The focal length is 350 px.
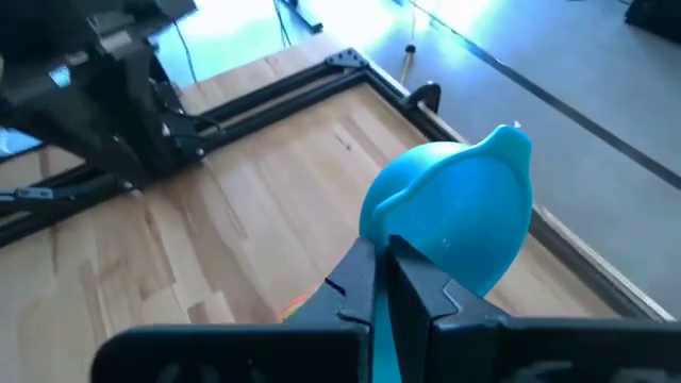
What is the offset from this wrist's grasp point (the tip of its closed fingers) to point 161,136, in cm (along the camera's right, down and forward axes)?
(-13.6, -5.6, 12.2)

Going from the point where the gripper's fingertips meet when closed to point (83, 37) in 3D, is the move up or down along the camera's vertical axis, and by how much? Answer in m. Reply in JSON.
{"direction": "up", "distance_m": 0.104}

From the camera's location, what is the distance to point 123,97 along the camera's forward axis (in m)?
0.212

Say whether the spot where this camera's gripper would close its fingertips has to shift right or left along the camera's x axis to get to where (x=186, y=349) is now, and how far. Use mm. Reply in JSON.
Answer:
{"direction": "left", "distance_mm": 27}

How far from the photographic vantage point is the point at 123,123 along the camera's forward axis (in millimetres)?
224

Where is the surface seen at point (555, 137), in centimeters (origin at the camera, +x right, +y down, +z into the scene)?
(100.3, -26.6, 165.1)

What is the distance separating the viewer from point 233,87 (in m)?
0.630

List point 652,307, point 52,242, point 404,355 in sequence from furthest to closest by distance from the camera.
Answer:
point 52,242 > point 652,307 > point 404,355

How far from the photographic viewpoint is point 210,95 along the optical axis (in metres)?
0.622

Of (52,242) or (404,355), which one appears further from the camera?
(52,242)

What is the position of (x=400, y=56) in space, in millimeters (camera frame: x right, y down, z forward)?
(320, -816, 2068)

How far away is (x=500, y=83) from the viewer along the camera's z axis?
1895mm

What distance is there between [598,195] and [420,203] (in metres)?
1.679

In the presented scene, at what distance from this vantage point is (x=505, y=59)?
200.0 centimetres

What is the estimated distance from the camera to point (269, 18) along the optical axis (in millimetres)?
2149

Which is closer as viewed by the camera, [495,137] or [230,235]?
[495,137]

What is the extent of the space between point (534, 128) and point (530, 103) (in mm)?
186

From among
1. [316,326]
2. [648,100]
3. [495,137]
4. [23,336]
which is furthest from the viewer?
[648,100]

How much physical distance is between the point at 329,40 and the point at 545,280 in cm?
57.3

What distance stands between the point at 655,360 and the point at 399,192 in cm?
7.2

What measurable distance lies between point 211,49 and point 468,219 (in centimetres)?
218.0

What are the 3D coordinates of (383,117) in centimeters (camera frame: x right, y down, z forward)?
(6.0, -12.6, 57.5)

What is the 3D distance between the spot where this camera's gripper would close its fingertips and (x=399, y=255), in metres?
0.020

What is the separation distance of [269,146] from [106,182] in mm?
238

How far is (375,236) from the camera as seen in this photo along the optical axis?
101 millimetres

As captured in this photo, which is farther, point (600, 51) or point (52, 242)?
point (600, 51)

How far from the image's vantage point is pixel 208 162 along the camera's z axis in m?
0.537
